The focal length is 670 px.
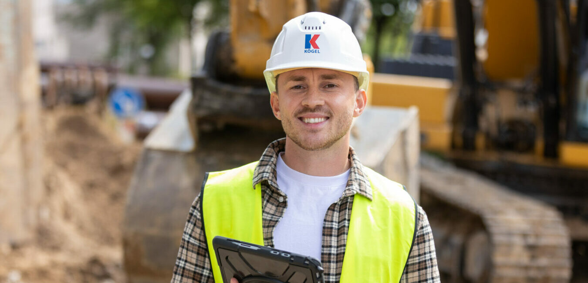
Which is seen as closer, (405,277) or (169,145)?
(405,277)

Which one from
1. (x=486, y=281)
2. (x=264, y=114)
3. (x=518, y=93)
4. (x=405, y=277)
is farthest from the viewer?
(x=518, y=93)

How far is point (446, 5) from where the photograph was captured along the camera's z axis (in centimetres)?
965

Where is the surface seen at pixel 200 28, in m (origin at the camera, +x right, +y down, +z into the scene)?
(-3.24, -3.90, 23.12)

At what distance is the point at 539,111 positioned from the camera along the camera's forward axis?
6.28 metres

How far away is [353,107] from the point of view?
74.9 inches

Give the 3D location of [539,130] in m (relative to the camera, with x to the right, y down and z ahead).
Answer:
(2.32, -0.10, 6.34)

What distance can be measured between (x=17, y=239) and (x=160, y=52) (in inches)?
841

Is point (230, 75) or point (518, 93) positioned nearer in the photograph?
point (230, 75)

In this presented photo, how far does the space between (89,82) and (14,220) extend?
646 cm

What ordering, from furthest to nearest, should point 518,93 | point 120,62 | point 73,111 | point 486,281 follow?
1. point 120,62
2. point 73,111
3. point 518,93
4. point 486,281

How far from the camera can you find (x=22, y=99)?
5535mm

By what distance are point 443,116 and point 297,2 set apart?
3.53m

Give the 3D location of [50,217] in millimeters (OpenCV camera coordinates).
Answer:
(-2307, 715, 6348)

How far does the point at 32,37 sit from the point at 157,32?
19.8 m

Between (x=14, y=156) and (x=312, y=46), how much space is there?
4.31m

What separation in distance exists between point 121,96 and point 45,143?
5.01 ft

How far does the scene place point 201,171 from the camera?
4.13 meters

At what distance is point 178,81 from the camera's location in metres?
15.6

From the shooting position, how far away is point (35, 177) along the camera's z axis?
19.1 feet

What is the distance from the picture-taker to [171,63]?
3381cm

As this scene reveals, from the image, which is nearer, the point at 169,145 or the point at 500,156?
the point at 169,145

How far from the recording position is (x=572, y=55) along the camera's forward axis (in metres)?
5.71
